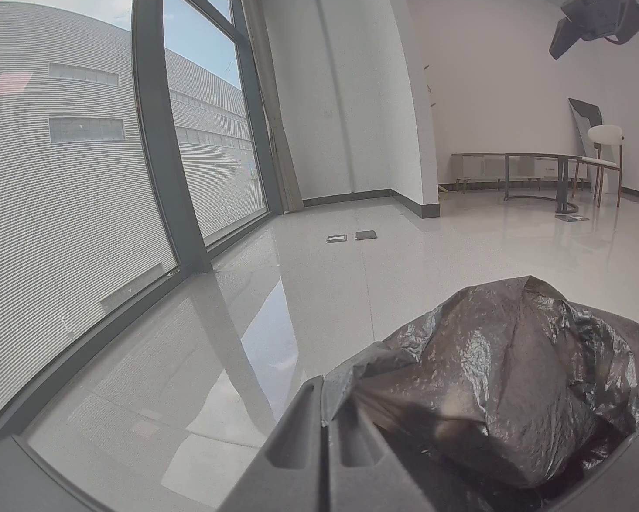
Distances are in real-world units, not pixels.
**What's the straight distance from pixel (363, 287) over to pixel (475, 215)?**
1.16 m

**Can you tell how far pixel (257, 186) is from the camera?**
2.26 m

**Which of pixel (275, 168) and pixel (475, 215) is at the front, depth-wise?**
Pixel (475, 215)

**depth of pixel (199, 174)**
1.32 m

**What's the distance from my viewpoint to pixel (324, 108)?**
2.26 m

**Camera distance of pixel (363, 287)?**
0.75 m

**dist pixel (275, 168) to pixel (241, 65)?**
1.21 m

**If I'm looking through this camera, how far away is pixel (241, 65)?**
1.88 m

